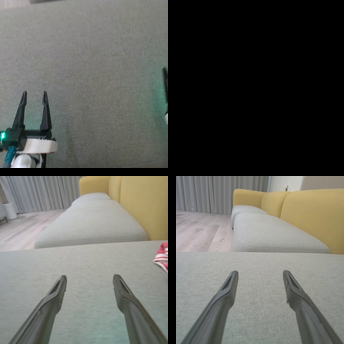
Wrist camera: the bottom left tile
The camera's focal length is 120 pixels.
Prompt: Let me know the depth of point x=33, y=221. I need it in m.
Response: ~2.452m

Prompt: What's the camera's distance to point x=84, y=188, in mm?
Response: ~2436mm

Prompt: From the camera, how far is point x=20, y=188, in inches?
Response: ~129.4in

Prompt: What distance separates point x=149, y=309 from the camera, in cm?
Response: ~14.9cm

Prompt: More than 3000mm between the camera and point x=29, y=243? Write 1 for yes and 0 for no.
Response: 0

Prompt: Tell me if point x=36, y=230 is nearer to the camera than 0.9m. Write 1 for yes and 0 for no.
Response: 0

